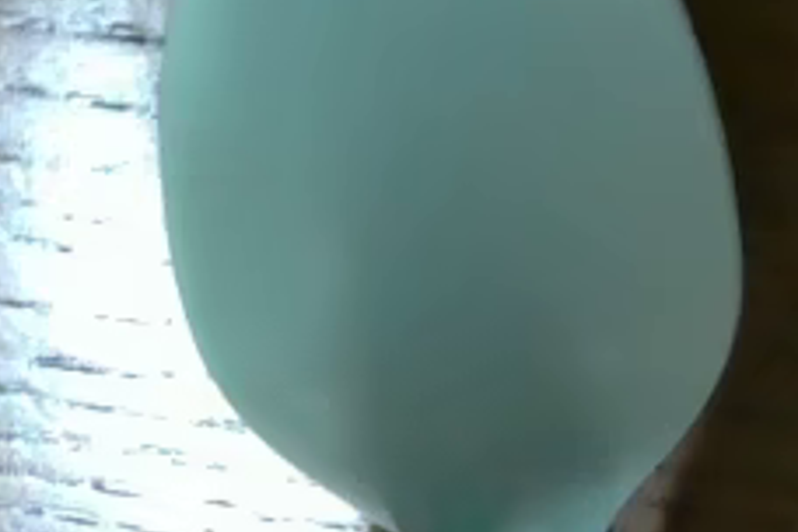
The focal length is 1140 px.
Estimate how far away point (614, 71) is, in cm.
6.8
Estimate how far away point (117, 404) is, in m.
0.084
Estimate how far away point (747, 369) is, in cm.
8.2
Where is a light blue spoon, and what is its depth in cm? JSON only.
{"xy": [442, 152], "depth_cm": 7.1}
